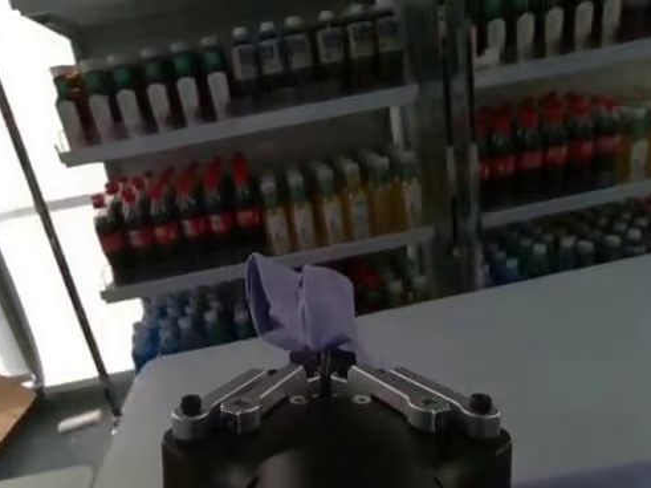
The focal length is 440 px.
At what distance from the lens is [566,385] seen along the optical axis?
18.44 inches

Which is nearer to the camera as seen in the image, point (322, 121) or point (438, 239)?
point (438, 239)

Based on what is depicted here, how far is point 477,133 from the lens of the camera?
114.7 cm

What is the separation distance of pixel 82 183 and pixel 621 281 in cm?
156.9

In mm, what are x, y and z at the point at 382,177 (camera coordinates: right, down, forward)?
(145, -172, 1146)

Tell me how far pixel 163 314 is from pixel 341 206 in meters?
0.633

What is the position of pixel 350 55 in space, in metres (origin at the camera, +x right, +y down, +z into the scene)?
(0.060, -0.460, 1.077)

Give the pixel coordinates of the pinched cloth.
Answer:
(297, 304)

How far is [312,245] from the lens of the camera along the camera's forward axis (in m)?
1.154

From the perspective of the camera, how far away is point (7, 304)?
5.466ft

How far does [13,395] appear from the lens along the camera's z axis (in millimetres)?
1709

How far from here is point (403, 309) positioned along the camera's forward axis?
0.656 metres

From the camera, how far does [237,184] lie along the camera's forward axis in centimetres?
109.3

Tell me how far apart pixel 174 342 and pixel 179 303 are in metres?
0.161

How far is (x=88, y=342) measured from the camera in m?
1.047

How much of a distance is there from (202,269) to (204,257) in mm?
39

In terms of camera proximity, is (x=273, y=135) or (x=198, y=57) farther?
(x=273, y=135)

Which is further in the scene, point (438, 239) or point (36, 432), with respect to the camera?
point (36, 432)
